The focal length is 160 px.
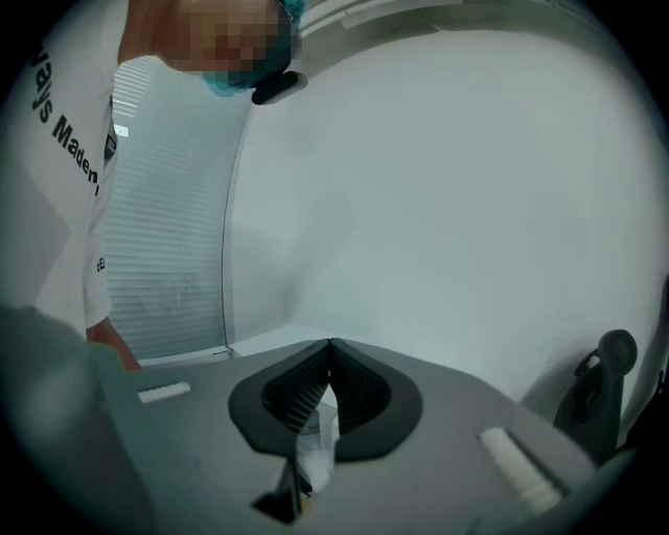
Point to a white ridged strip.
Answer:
(517,465)

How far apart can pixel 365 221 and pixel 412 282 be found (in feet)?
0.895

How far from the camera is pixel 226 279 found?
0.580 metres

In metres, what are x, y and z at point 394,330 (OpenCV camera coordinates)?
(0.206, 0.224, 0.501)

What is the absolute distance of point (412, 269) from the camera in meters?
0.481

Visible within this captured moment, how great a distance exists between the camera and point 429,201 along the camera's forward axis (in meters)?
0.454

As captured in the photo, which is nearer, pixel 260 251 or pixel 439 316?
pixel 439 316

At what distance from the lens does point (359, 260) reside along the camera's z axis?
572 mm

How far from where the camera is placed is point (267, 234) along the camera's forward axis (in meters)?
0.700

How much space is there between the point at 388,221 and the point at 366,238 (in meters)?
0.100

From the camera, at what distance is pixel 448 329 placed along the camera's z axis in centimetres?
41.4

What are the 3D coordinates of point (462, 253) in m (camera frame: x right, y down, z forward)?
(0.390, -0.037, 0.404)

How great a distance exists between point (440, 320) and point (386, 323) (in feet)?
0.590

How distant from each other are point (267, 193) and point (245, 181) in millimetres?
122

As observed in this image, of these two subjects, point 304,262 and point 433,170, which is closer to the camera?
point 433,170

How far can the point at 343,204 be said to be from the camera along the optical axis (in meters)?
0.608

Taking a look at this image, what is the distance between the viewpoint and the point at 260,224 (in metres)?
0.681

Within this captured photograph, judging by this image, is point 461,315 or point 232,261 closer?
point 461,315
